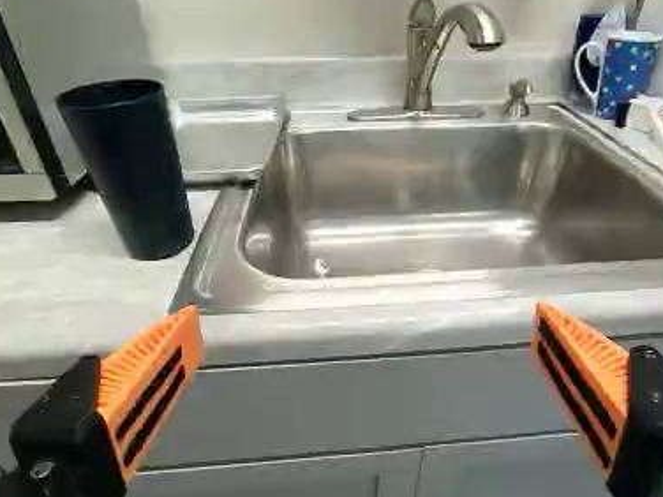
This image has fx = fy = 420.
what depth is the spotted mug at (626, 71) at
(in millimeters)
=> Its depth is about 720 millimeters.
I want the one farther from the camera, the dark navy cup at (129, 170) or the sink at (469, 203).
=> Looks like the sink.
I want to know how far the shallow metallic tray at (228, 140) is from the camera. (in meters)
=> That's 0.687 meters.
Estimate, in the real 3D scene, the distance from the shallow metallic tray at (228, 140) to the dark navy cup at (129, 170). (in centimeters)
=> Around 31.6 centimeters.
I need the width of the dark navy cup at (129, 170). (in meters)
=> Around 0.082 meters across.
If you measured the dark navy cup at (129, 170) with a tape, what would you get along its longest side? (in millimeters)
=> Around 182 millimeters long.
